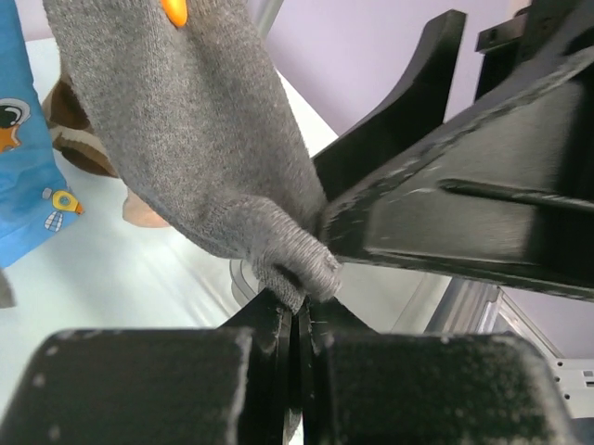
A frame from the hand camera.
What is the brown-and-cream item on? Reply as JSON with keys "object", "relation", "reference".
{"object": "brown-and-cream item", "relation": "on", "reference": "white surface"}
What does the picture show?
A black gripper pinches a grey cloth item above a white surface, with a blue cartoon-print cloth and a brown-and-cream item to the left and black robotic-looking parts to the right.
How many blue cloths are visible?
There is one blue cloth.
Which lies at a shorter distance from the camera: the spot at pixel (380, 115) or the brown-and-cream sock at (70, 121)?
The spot at pixel (380, 115)
